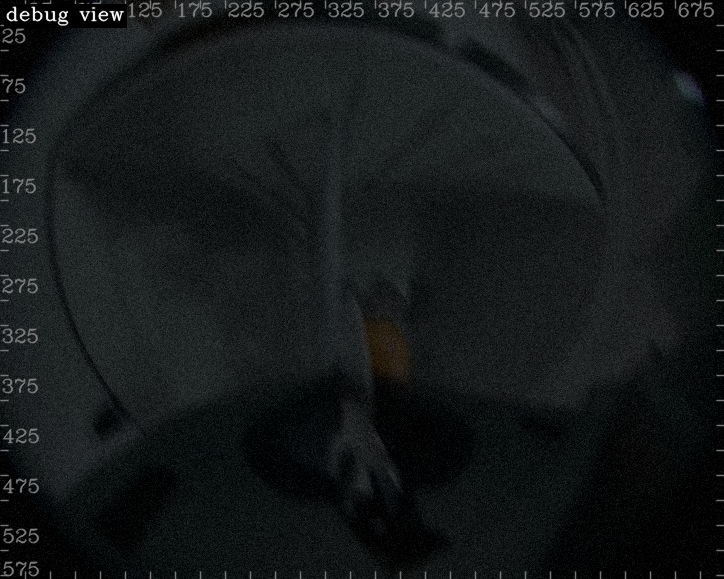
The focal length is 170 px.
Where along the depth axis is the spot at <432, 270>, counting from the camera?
Around 28.4 centimeters.
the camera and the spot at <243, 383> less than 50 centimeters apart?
Yes
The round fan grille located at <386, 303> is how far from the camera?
Depth: 28.0 centimeters.
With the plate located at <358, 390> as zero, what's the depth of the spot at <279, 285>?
About 14.9 centimeters.
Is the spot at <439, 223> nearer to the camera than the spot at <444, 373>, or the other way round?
It's the spot at <439, 223>.
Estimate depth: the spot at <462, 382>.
25.8 centimeters or so.
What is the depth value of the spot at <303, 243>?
Close to 23.2 centimeters.
